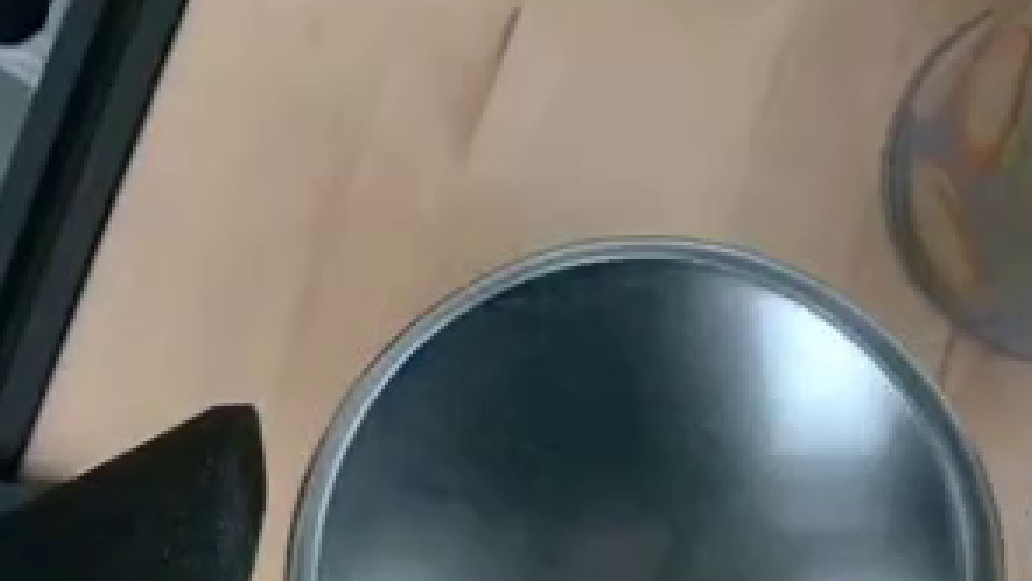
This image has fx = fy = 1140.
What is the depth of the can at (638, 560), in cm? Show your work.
Real span ≈ 6.8 cm
Opposite edges: (292, 560), (995, 560)
Span in the image = 995 - 292 = 703 px
Depth = focal length * real span / span in the image = 1140 * 6.8 / 703 = 11.0 cm
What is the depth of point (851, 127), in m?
0.206
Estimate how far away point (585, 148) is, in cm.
20.5
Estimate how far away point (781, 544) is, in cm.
11.1
